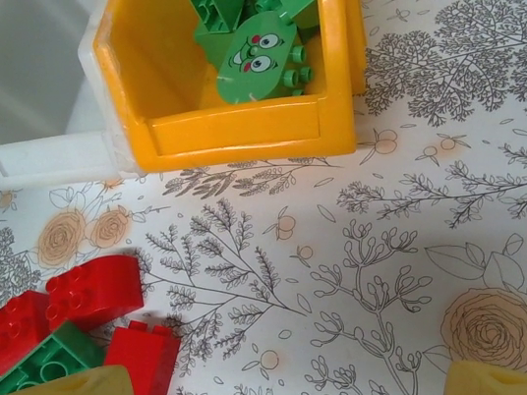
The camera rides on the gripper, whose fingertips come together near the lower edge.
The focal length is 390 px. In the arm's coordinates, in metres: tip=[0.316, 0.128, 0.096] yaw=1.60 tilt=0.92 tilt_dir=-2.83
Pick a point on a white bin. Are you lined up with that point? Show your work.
White bin: pixel (11, 85)
Spot straight below the gripper: (352, 393)
Gap right in the picture ≈ -0.202 m
Gap up in the picture ≈ 0.194 m
Picture right, in the arm's axes = (cos(yaw), sin(yaw)) = (cos(1.60), sin(1.60)) = (-0.029, 1.000)
Picture up, in the arm's axes = (-sin(yaw), cos(yaw)) = (-1.000, -0.029)
Move = gap right · picture right + gap up · picture up = -0.202 · (-0.029, 1.000) + 0.194 · (-1.000, -0.029) = (-0.188, -0.208) m
New position = tip + move = (0.316, 0.128) + (-0.188, -0.208) = (0.128, -0.080) m
Distance to move = √((-0.188)² + (-0.208)²) = 0.280 m
Lined up (within 0.02 m)? 0.280 ≥ 0.02, so no
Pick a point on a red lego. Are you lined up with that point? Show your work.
Red lego: pixel (98, 292)
Spot straight below the gripper: (352, 393)
Gap right in the picture ≈ -0.128 m
Gap up in the picture ≈ 0.053 m
Picture right, in the arm's axes = (cos(yaw), sin(yaw)) = (cos(1.60), sin(1.60)) = (-0.029, 1.000)
Picture up, in the arm's axes = (-sin(yaw), cos(yaw)) = (-1.000, -0.029)
Move = gap right · picture right + gap up · picture up = -0.128 · (-0.029, 1.000) + 0.053 · (-1.000, -0.029) = (-0.049, -0.130) m
New position = tip + move = (0.316, 0.128) + (-0.049, -0.130) = (0.267, -0.002) m
Distance to move = √((-0.049)² + (-0.130)²) = 0.139 m
Lined up (within 0.02 m)? 0.139 ≥ 0.02, so no
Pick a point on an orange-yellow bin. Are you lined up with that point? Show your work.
Orange-yellow bin: pixel (179, 125)
Spot straight below the gripper: (352, 393)
Gap right in the picture ≈ -0.066 m
Gap up in the picture ≈ 0.124 m
Picture right, in the arm's axes = (cos(yaw), sin(yaw)) = (cos(1.60), sin(1.60)) = (-0.029, 1.000)
Picture up, in the arm's axes = (-sin(yaw), cos(yaw)) = (-1.000, -0.029)
Move = gap right · picture right + gap up · picture up = -0.066 · (-0.029, 1.000) + 0.124 · (-1.000, -0.029) = (-0.122, -0.070) m
New position = tip + move = (0.316, 0.128) + (-0.122, -0.070) = (0.194, 0.058) m
Distance to move = √((-0.122)² + (-0.070)²) = 0.141 m
Lined up (within 0.02 m)? 0.141 ≥ 0.02, so no
